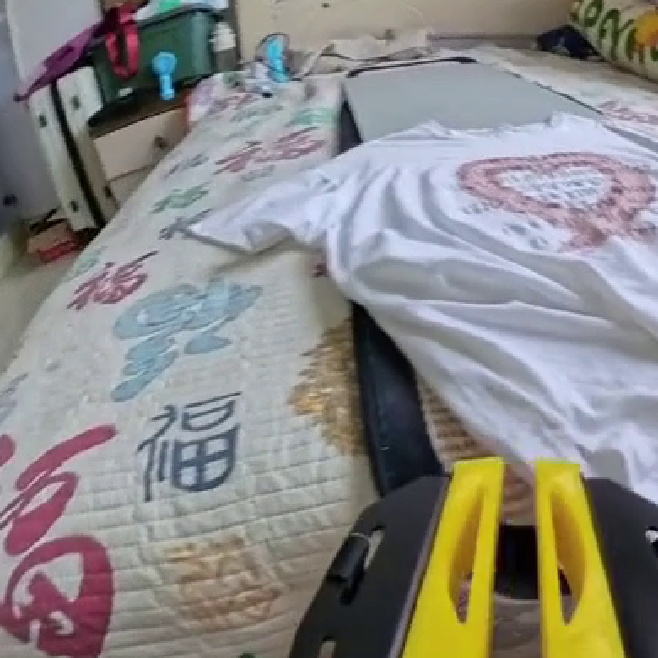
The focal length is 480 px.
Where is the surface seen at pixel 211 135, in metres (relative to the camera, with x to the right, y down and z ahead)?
(-0.420, -0.639, 1.591)

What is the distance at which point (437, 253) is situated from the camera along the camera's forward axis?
1.797ft

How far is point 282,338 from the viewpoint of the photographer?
0.563 m

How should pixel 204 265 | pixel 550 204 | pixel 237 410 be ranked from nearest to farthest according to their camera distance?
pixel 237 410 < pixel 550 204 < pixel 204 265

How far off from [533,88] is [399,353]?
4.341 feet

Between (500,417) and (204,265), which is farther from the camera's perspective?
(204,265)

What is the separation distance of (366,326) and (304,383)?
9.2 centimetres

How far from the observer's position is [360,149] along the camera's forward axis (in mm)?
989

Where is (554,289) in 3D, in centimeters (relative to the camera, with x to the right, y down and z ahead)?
(22.7, -4.9, 45.9)

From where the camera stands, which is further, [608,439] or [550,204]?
[550,204]

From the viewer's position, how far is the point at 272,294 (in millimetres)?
652

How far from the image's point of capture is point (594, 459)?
322mm

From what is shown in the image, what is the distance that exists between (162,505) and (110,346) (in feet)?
1.016

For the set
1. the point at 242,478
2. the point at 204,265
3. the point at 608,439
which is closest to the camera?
the point at 608,439

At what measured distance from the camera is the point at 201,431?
0.463 meters

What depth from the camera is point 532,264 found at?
1.690 feet

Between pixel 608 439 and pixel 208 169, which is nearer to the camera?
pixel 608 439

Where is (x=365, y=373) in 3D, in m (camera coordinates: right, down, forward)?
(0.034, 0.041, 0.451)

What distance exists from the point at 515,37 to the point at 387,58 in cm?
91.8

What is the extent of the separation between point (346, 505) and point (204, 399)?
0.683 ft

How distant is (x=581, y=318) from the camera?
0.429 metres

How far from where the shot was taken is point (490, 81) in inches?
59.60

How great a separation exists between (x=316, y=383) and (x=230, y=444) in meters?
0.102
